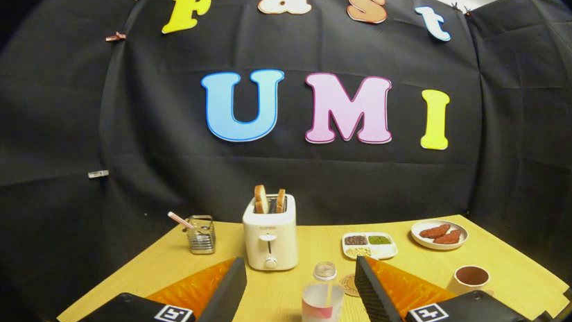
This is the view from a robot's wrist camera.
Question: Tell me the depth offset from the bottle at x=322, y=304 to pixel x=446, y=78.
Answer: Close to 0.601 m.

Question: Tell me the depth offset from pixel x=343, y=236 to pixel x=221, y=159.
Answer: Close to 0.191 m.

Question: Tell me the depth offset from the cup at x=470, y=279 to pixel x=267, y=256.
Answer: Close to 0.208 m.

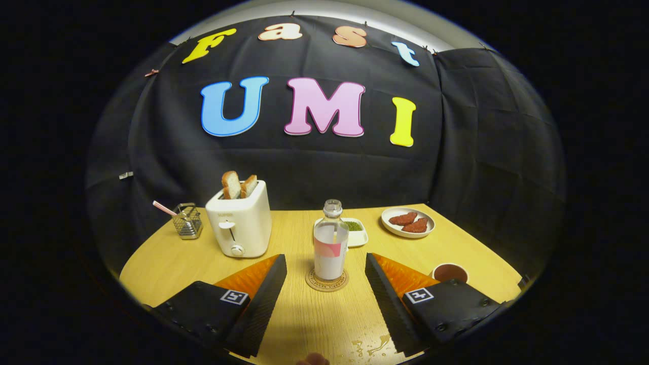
Question: Tell me the depth offset from the cup at x=450, y=272 to the round coaster at x=327, y=284.
Answer: Close to 0.081 m.

Question: Tell me the depth offset from the toaster at x=239, y=220 to the plate at x=391, y=226.
Answer: Close to 0.177 m.

